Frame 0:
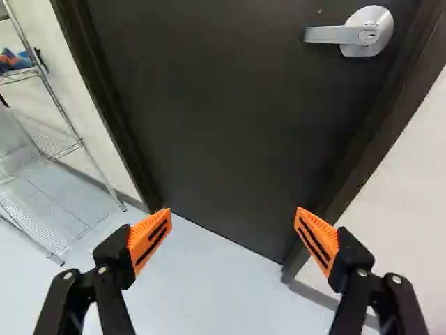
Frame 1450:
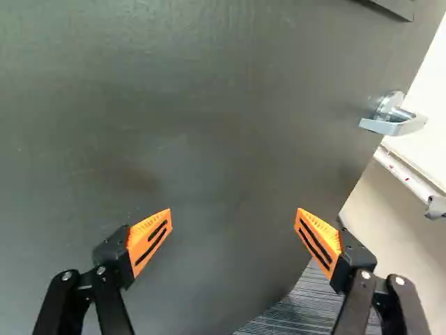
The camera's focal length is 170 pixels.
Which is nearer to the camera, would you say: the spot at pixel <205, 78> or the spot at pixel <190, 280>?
The spot at pixel <205, 78>.
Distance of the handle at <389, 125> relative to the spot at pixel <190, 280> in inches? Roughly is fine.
18 in.
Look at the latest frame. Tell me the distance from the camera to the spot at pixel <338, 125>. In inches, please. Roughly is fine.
11 in.
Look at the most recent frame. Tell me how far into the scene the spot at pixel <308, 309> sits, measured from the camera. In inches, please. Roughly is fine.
35 in.
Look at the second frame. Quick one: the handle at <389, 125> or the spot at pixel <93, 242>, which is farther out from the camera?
The handle at <389, 125>.
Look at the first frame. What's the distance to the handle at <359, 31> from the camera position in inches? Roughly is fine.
12 in.
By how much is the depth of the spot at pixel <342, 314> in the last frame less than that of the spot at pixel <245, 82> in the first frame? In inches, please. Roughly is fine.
15 in.
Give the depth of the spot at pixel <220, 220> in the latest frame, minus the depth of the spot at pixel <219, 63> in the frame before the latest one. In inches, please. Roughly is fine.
-8 in.
